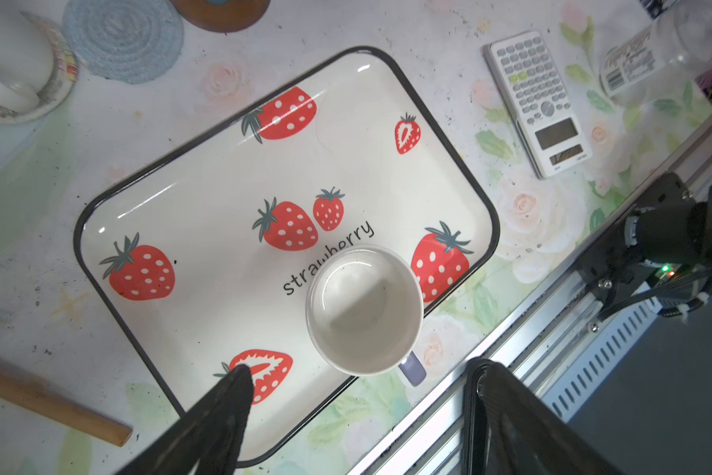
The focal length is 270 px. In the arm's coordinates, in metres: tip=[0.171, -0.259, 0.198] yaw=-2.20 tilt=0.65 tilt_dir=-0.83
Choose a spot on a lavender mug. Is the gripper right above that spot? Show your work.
Lavender mug: pixel (365, 310)
Spot straight below the gripper: (341, 315)
Offset right in the picture ≈ 0.023 m
Offset up in the picture ≈ 0.003 m
Picture right, in the arm's axes = (cos(yaw), sin(yaw)) = (cos(-2.20), sin(-2.20)) = (-0.589, -0.808)
Picture up, in the arm's axes = (-sin(yaw), cos(yaw)) = (0.808, -0.589)
Move = offset right * picture right + offset up * picture up = 0.023 * (-0.589, -0.808) + 0.003 * (0.808, -0.589) = (-0.011, -0.020) m
Goal = tip + move = (0.171, -0.259) + (-0.011, -0.020) = (0.160, -0.279) m
Distance to move = sqrt((-0.011)^2 + (-0.020)^2) = 0.023 m
Lined up (within 0.02 m)? 0.023 >= 0.02, so no
